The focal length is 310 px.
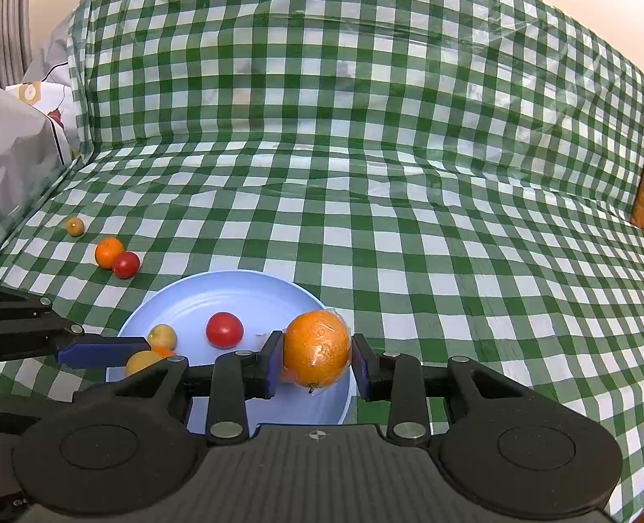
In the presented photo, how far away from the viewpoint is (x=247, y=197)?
40.8 cm

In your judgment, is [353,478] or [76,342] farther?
[76,342]

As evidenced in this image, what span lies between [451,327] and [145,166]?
524mm

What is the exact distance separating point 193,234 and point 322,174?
0.211 m

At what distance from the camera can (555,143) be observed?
48.4cm

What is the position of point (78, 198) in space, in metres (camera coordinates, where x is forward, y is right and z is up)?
(0.383, -0.394, 0.104)

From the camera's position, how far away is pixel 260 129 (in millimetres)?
528

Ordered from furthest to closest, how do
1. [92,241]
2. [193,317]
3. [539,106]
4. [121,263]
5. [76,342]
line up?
[539,106], [92,241], [121,263], [193,317], [76,342]

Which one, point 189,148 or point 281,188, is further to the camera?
point 189,148

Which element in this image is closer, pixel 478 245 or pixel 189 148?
pixel 478 245

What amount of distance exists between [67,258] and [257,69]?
16.79 inches

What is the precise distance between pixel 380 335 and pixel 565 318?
0.820ft

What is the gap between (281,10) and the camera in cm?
39.7

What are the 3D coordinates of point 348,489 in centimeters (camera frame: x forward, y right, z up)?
(4.0, 0.4, -3.6)

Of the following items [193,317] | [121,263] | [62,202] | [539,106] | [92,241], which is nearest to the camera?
[193,317]

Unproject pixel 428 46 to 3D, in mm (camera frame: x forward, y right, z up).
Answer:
(429, 189, 379)

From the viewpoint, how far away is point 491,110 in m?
0.475

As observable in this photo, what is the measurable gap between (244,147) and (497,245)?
43.7cm

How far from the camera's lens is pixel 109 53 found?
40.2 centimetres

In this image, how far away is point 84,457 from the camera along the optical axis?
35 millimetres

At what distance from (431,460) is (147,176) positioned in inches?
20.89

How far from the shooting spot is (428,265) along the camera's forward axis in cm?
34.7

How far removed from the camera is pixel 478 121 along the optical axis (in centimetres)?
49.1
